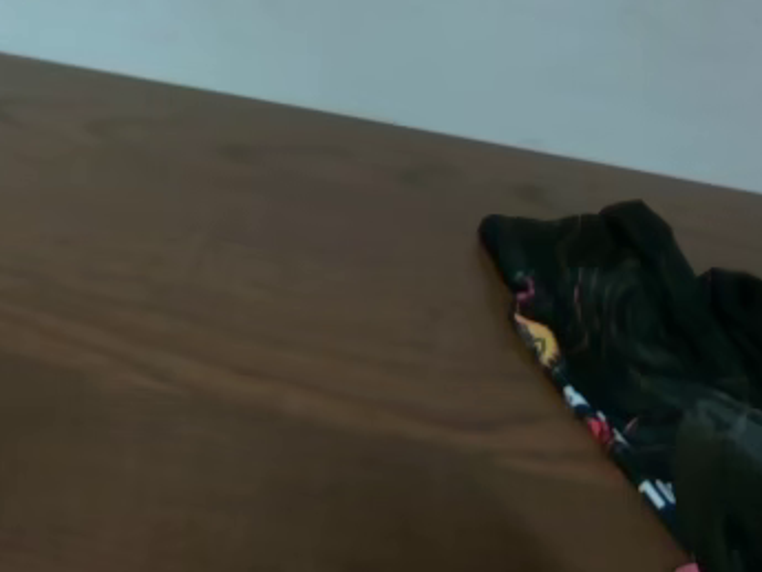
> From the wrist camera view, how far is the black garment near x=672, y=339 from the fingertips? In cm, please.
35.1
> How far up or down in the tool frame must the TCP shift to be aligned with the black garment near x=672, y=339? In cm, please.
15.6 down
